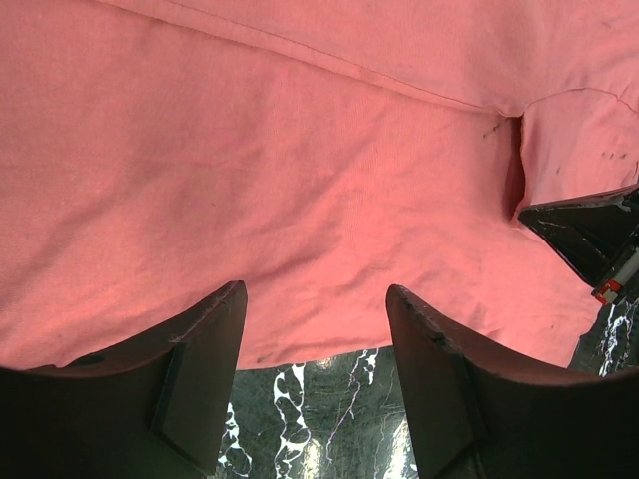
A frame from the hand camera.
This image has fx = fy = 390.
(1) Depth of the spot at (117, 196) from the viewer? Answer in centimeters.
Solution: About 20.4 cm.
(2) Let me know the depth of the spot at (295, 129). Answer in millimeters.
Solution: About 243 mm.
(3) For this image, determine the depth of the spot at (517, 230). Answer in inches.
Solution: About 14.4 in.
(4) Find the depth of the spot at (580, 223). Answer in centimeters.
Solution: About 27.7 cm.
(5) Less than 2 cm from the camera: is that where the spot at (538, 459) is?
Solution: No.
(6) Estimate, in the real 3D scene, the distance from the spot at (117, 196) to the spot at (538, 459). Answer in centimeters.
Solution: About 21.1 cm.
